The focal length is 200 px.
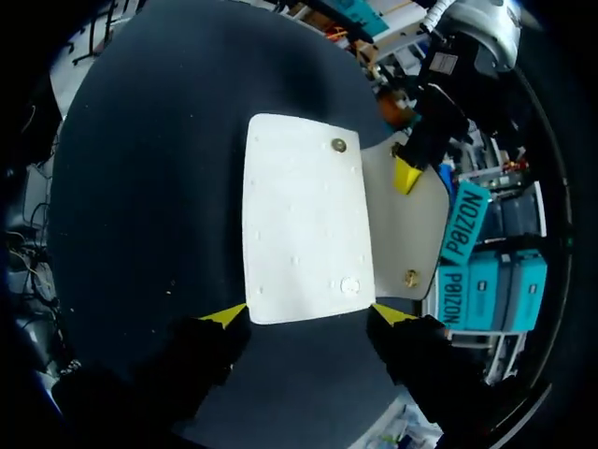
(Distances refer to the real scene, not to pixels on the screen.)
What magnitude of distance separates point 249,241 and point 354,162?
0.139 metres

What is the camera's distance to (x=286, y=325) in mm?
231

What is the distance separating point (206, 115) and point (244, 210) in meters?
0.142

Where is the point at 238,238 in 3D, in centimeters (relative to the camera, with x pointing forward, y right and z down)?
(20.4, -7.7, 0.7)

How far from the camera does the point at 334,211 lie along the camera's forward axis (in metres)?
0.187

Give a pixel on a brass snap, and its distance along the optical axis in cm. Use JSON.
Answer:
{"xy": [410, 277], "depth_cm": 18.2}

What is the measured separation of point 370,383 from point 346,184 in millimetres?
439

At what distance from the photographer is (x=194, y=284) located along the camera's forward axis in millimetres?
167

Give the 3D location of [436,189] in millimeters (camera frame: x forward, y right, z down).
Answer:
(157, 120, -41)

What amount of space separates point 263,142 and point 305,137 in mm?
45

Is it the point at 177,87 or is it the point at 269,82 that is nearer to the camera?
the point at 177,87

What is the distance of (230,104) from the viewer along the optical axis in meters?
0.202

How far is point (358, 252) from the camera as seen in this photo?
0.190 m

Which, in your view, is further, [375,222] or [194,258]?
[375,222]

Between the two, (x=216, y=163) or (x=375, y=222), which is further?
(x=375, y=222)

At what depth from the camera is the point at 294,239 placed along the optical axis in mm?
169

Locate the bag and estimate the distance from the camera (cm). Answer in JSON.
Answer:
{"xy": [304, 220], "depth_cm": 17.4}

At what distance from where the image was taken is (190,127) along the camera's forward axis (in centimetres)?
16.9

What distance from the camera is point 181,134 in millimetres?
163
